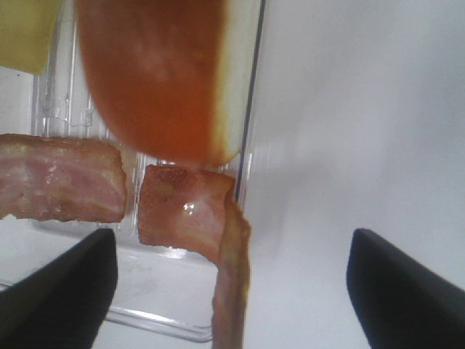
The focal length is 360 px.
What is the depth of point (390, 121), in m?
0.168
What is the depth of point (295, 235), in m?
0.182
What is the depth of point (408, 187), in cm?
17.0
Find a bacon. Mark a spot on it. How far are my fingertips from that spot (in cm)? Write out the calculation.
Where the fingertips would meet: pixel (233, 255), depth ≈ 12.0 cm
Bacon: pixel (63, 179), depth ≈ 19.1 cm
Forward = object depth - fingertip depth = 19.1 - 12.0 = 7.1 cm
Right of the fingertips ≈ -8.8 cm
Down from the fingertips ≈ -2.1 cm
Straight-line distance = √(forward² + right² + down²) = √(7.1² + (-8.8)² + (-2.1)²) = 11.5 cm
